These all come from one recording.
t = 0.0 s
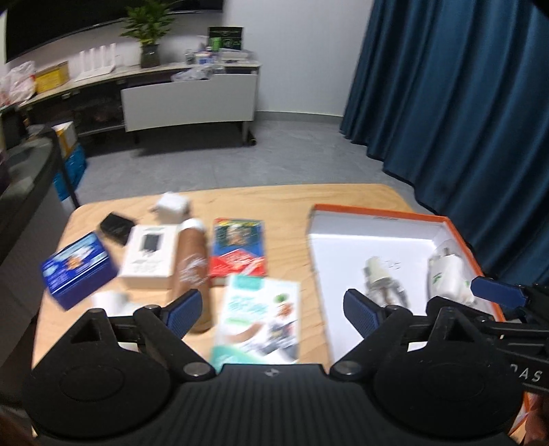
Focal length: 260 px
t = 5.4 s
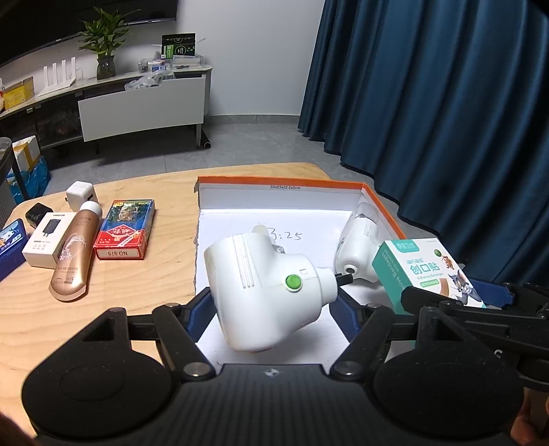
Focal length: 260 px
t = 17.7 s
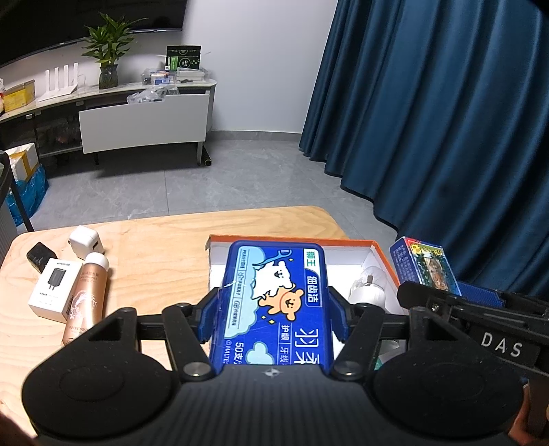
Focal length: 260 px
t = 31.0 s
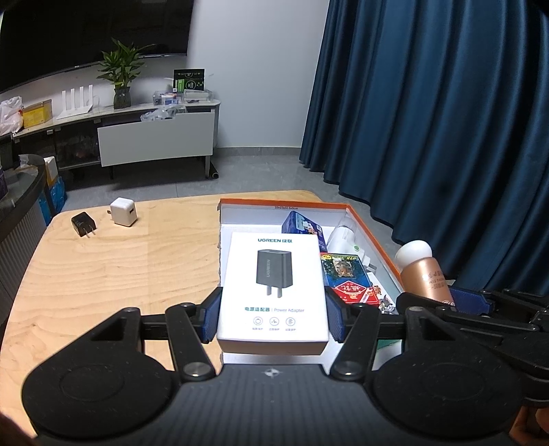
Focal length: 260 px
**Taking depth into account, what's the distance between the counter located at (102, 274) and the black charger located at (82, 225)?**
4.9 in

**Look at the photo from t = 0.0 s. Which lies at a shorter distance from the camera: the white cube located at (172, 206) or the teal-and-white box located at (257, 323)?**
The teal-and-white box

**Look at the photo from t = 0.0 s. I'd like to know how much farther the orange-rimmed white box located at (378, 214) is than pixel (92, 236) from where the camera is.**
3.3 in

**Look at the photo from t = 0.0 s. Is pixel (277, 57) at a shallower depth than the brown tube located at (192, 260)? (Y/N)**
N

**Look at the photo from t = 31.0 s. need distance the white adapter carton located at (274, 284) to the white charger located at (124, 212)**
14.1 in

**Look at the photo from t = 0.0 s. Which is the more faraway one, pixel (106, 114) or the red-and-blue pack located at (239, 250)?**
Pixel (106, 114)

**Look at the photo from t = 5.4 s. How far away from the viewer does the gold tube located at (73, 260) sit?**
8.1 in

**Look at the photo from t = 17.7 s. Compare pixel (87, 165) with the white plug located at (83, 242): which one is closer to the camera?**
The white plug located at (83, 242)

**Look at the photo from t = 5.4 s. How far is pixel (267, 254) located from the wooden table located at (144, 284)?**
7.1 in

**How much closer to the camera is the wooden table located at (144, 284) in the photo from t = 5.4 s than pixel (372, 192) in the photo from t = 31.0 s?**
47.1 in

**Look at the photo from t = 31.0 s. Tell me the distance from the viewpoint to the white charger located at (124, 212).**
15.0 in

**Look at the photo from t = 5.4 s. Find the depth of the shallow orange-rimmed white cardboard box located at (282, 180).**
12.8 in

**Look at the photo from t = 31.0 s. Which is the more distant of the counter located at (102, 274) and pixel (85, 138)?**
Pixel (85, 138)

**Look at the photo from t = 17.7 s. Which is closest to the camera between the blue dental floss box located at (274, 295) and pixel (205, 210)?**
The blue dental floss box located at (274, 295)

